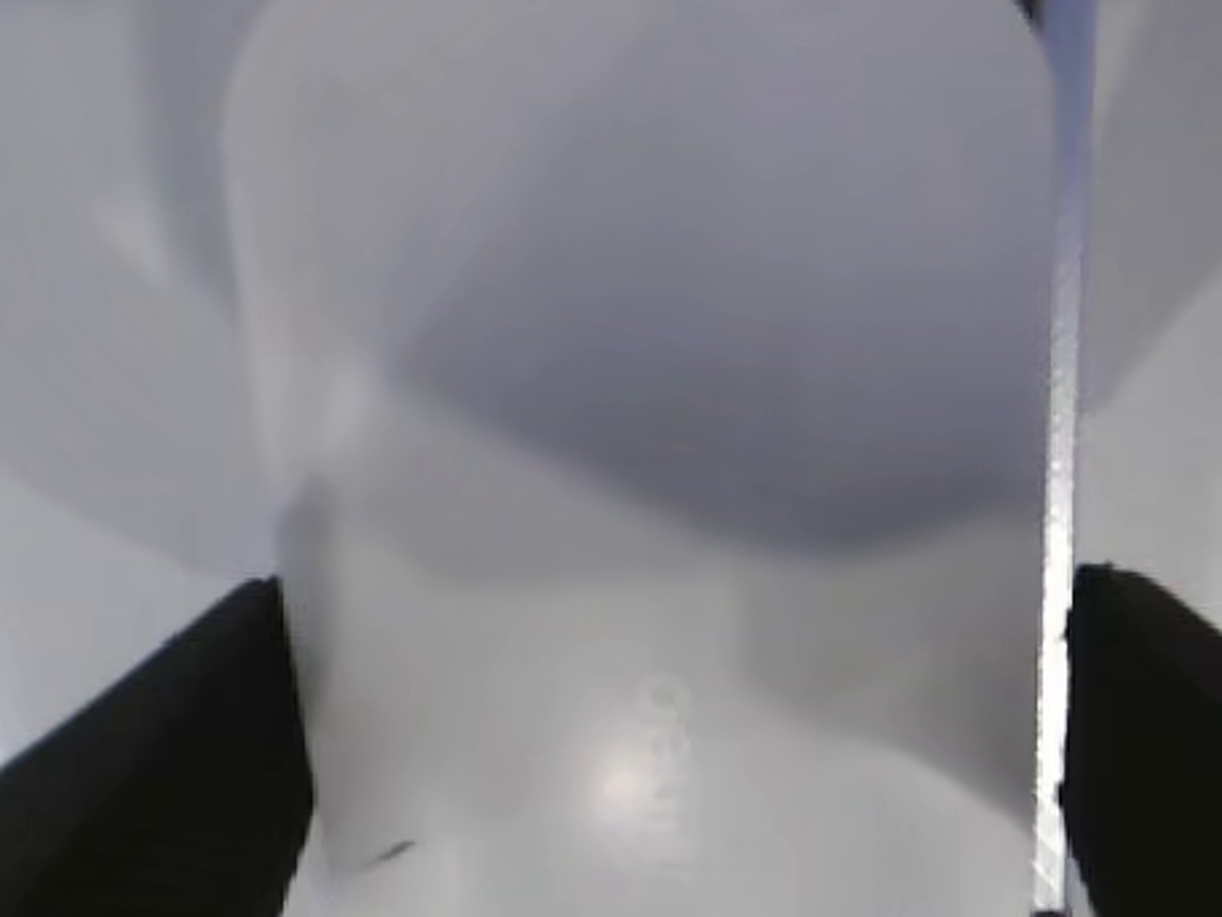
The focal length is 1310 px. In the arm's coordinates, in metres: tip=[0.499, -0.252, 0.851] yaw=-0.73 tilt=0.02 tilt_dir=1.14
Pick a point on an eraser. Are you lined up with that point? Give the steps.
Eraser: at (651, 405)
Going straight down, the gripper lands at: (683, 656)
Error right in the picture ~ -0.003 m
Error up in the picture ~ 0.028 m
Picture right, in the arm's axes = (cos(yaw), sin(yaw)) = (cos(-0.73), sin(-0.73)) = (0.745, -0.667)
Picture up, in the arm's axes = (-sin(yaw), cos(yaw)) = (0.667, 0.745)
Move = error right * picture right + error up * picture up = -0.003 * (0.745, -0.667) + 0.028 * (0.667, 0.745) = (0.016, 0.023) m
Goal = tip + move = (0.499, -0.252) + (0.016, 0.023) = (0.515, -0.229) m
Distance to move = sqrt(0.016**2 + 0.023**2) = 0.028 m
Lined up (within 0.02 m)? 0.028 >= 0.02, so no
